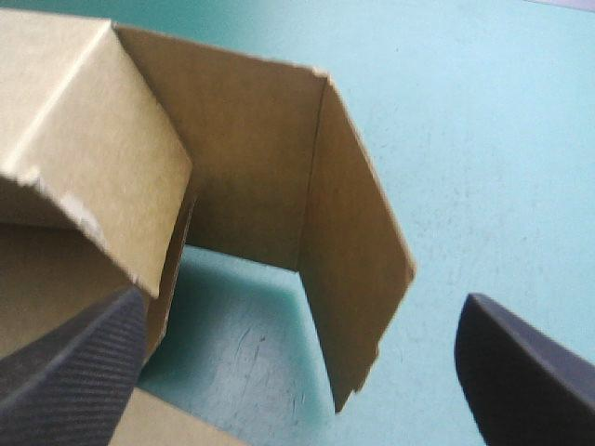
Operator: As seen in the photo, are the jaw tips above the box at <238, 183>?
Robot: No.
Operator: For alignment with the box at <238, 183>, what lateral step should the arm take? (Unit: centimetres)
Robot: Estimate: 3.7cm left.
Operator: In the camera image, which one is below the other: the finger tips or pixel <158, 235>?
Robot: The finger tips appear below pixel <158, 235> in the camera image.
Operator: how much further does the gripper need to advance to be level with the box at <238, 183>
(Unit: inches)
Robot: 6.3in in the pointing direction.
